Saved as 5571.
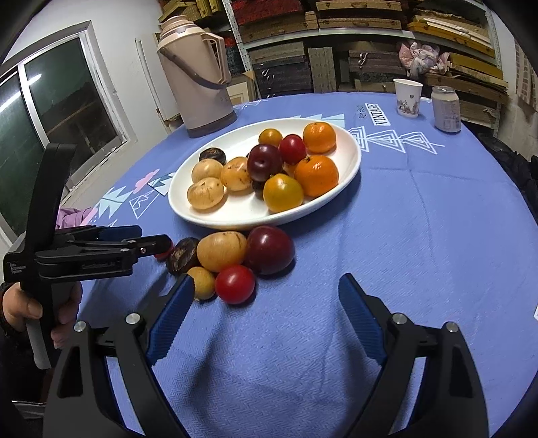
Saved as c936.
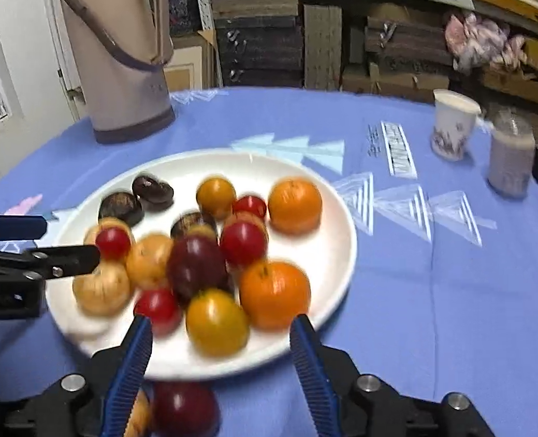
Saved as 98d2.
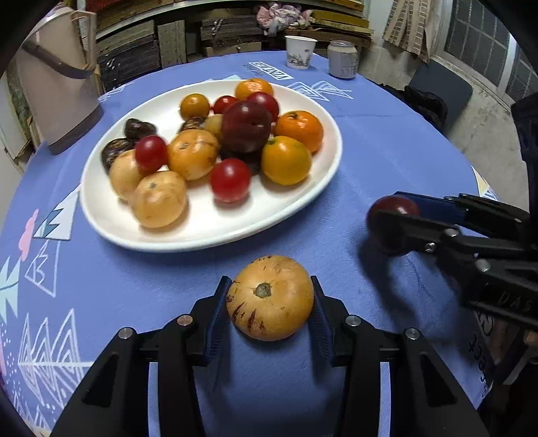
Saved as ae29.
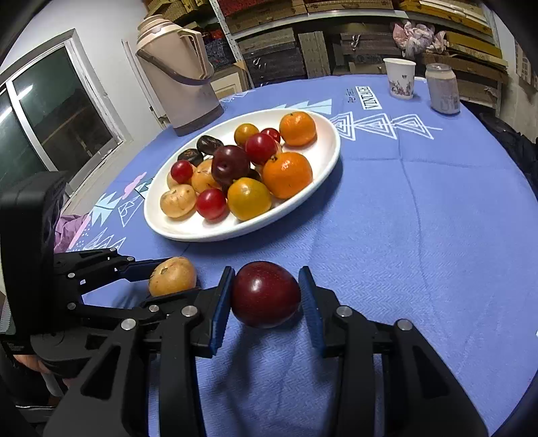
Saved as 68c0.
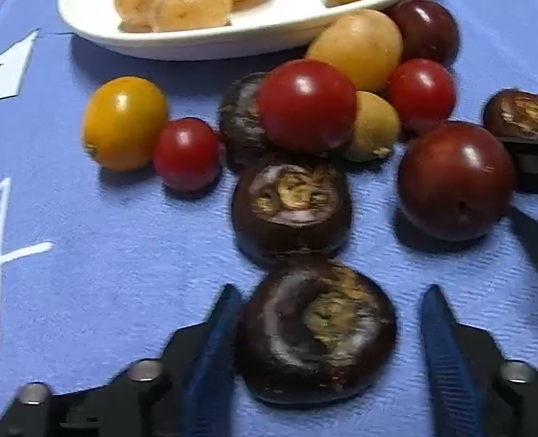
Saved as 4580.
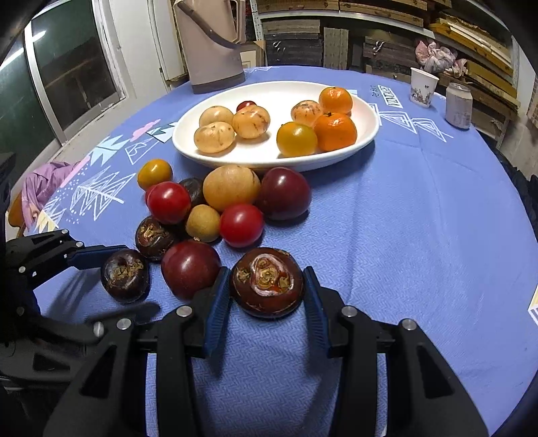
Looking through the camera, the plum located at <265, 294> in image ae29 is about 10.0 cm away.
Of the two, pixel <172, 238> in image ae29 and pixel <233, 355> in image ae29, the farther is pixel <172, 238> in image ae29.
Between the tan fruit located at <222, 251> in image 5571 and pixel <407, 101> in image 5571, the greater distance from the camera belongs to pixel <407, 101> in image 5571.
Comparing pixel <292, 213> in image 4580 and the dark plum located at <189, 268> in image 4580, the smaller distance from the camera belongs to the dark plum located at <189, 268> in image 4580.
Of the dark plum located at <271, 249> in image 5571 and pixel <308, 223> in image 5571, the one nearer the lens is the dark plum located at <271, 249> in image 5571.
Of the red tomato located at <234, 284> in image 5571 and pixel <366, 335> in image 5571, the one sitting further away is the red tomato located at <234, 284> in image 5571.
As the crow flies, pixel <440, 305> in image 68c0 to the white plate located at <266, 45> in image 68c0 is 13.1 cm.
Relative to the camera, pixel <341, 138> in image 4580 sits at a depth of 17.2 cm.
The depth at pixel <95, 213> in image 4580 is 20.4 cm.
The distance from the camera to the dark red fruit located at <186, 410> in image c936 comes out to 13.7 cm.
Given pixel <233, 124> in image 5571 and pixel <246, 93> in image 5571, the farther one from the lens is pixel <246, 93> in image 5571.
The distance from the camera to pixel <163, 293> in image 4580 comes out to 13.2 cm.
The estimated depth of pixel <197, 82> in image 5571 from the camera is 41.0 cm.
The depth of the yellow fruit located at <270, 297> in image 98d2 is 9.4 cm.
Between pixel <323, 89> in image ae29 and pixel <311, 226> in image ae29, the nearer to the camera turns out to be pixel <311, 226> in image ae29.
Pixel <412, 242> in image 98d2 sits 8.6 cm from the camera.
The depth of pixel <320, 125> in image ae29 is 24.0 cm.
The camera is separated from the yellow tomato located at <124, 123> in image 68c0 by 14.3 cm.
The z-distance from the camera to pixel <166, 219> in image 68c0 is 15.1 cm.
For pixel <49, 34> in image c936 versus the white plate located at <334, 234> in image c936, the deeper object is pixel <49, 34> in image c936.
